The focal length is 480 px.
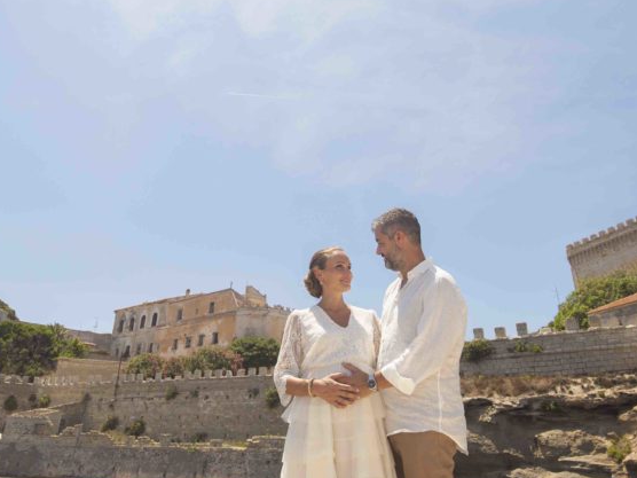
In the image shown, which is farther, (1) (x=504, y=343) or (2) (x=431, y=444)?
(1) (x=504, y=343)

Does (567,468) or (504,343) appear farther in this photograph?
(504,343)

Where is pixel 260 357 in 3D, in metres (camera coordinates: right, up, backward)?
(-4.07, -8.55, -36.00)

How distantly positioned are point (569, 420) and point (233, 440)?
17.4m

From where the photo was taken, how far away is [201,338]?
151 feet

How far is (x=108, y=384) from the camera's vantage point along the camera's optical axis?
3580cm

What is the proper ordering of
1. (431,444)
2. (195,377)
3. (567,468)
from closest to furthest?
(431,444) → (567,468) → (195,377)

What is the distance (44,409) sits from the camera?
35.2m

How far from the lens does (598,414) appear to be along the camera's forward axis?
1632cm

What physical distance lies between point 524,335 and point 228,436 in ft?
55.0

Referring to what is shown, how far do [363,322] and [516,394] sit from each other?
18.4m

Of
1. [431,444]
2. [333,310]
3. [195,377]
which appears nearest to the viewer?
[431,444]

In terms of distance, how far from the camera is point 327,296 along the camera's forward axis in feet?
12.0

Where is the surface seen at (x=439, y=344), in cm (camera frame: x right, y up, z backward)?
(77, -67, -304)

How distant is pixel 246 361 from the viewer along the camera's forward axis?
35.7 metres

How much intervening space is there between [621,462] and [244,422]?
61.0ft

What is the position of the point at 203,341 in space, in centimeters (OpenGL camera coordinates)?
(-1033, -928, -4563)

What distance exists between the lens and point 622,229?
3708 cm

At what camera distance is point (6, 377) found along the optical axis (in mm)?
40089

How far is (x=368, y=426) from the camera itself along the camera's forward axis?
10.2 ft

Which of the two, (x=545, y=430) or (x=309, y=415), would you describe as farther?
(x=545, y=430)

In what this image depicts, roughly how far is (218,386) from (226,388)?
28.0 inches

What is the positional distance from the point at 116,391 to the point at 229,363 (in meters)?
7.66
